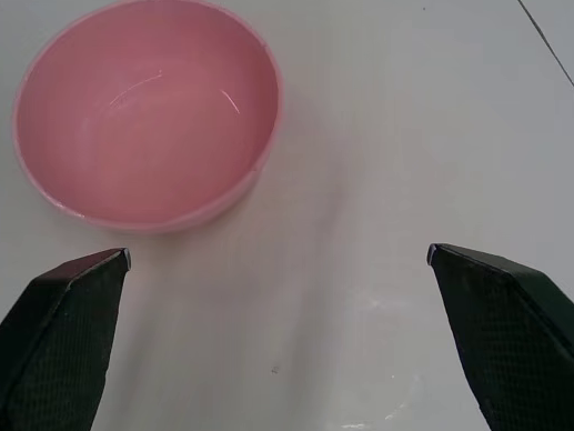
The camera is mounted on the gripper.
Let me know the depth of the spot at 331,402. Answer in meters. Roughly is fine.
0.21 m

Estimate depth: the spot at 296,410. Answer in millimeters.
211 mm

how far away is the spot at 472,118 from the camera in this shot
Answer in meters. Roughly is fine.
0.28 m

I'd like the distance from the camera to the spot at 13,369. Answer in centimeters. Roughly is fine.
6 cm

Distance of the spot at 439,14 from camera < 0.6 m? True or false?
true

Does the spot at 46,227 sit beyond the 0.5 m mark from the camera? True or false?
false

